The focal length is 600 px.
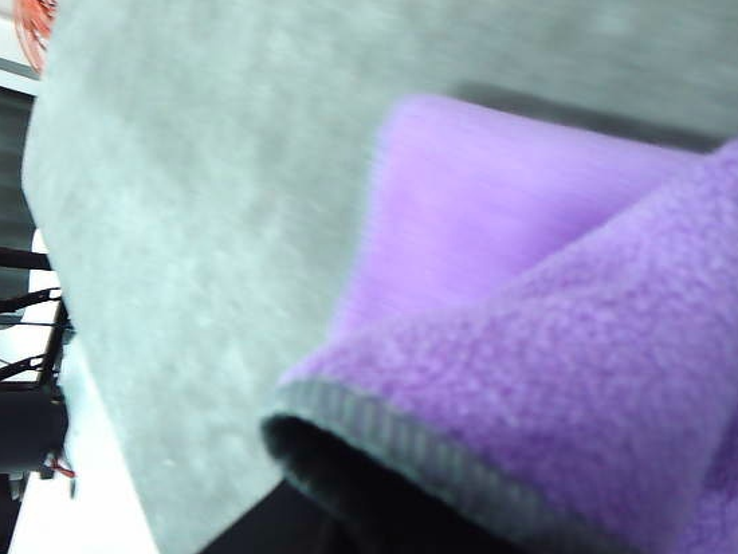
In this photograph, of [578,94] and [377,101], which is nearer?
[578,94]

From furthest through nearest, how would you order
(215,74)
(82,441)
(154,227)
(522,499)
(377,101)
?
(82,441)
(154,227)
(215,74)
(377,101)
(522,499)

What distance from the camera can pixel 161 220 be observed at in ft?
1.22

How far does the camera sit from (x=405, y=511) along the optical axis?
81mm

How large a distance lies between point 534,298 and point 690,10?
0.295 feet

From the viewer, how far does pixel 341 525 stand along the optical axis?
0.267 ft

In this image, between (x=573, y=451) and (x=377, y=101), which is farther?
(x=377, y=101)

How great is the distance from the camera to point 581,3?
0.16 m

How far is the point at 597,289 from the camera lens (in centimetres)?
9.2

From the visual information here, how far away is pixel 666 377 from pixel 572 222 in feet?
0.18

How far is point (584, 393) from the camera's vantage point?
3.04 inches

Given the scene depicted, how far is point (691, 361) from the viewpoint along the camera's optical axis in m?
0.08

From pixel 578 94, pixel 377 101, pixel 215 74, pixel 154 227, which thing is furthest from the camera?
pixel 154 227

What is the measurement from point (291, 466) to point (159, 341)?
0.965ft

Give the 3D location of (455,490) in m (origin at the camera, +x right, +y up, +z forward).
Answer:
(0.010, -0.025, 0.071)

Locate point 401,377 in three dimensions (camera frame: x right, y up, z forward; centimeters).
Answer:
(0.4, -1.3, 7.6)

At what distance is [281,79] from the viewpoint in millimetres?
279

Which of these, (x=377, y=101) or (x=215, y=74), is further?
(x=215, y=74)

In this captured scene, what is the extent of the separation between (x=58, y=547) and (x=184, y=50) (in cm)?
36.9

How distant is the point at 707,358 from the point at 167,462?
297 millimetres

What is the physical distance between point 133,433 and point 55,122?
407 millimetres

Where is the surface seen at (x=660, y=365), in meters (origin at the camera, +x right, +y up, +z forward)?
(0.039, -0.012, 0.082)

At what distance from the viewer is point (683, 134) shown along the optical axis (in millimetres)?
135
